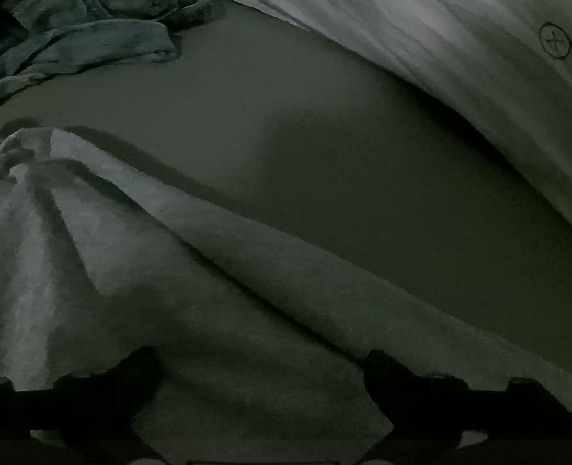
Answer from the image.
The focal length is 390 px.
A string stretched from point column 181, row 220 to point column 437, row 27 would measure 26.3 centimetres.
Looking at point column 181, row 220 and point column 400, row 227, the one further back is point column 400, row 227.
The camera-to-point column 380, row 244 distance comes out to 22.4 centimetres.
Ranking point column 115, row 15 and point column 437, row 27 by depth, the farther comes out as point column 437, row 27.
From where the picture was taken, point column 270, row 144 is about 25.1 centimetres away.
